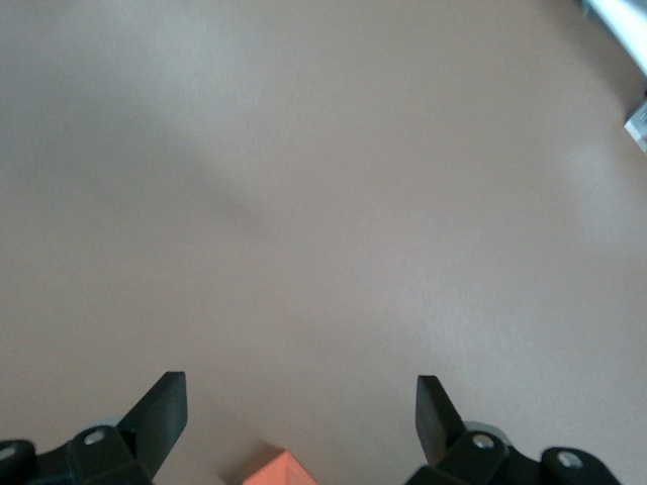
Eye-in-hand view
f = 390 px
Measured against the claw, the orange block lies left.
The approach-axis offset between the TCP and the orange block is 22 cm.
The TCP, moving up or down in the tool frame to center on the orange block, needs to go 19 cm down.
